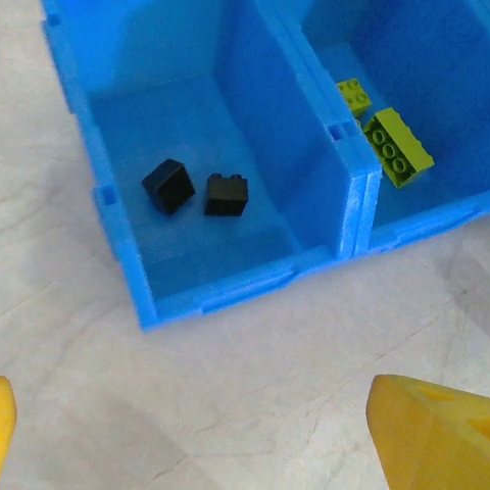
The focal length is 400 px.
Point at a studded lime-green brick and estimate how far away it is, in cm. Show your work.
Position in the image: (402, 155)
Endpoints: (372, 117), (417, 177)
Apparent size = √((417 − 372)² + (177 − 117)²) = 75 px
Actual size ≈ 6.6 cm
Distance from the camera = focal length × actual size ÷ apparent size = 400 × 6.6 ÷ 75 = 35.2 cm
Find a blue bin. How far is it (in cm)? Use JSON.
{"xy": [216, 86], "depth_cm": 38.4}
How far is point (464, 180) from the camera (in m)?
0.334
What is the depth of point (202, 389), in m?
0.294
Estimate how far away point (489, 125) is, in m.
0.301
